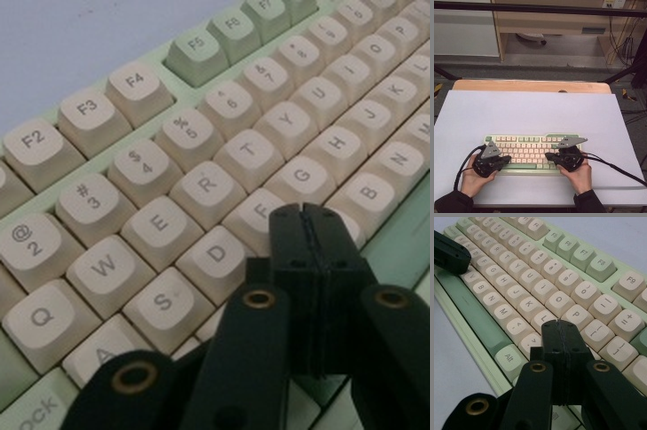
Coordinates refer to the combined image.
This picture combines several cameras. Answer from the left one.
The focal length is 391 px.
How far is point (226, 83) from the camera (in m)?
0.138
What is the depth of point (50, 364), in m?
0.095
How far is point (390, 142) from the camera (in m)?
0.139
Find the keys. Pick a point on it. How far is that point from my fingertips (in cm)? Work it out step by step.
Where the fingertips would meet: at (292, 240), depth ~ 11.4 cm
Keys: at (149, 169), depth ~ 11.8 cm
Ahead = object depth - fingertip depth = 11.8 - 11.4 = 0.4 cm
Right of the fingertips ~ -4.3 cm
Down from the fingertips ~ -2.2 cm
Total distance = sqrt(ahead**2 + right**2 + down**2) = sqrt(0.4**2 + (-4.3)**2 + (-2.2)**2) = 4.8 cm
